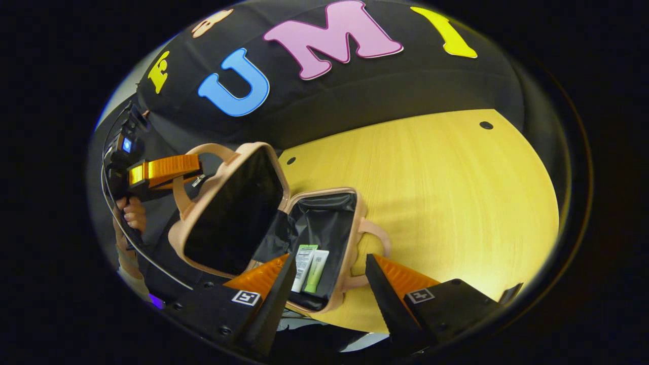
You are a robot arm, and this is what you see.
### Depth to the point at (340,170), please. In centimeters, please. Roughly is fine.
Maybe 55 centimeters.

### So how far away from us is the pink suitcase at (324,195) in this picture? In centimeters, please. Roughly is fine.
Close to 41 centimeters.

### Point to the yellow table, then give the depth in centimeters.
(446,203), 29 centimeters

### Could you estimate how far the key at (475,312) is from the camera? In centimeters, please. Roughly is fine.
I'd need a view that shows the key, and this one doesn't.

### Find which of the point at (244,101) and the point at (403,286) lies farther from the camera.
That's the point at (244,101).

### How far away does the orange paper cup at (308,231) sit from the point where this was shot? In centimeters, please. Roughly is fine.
I can't find the orange paper cup in this picture.

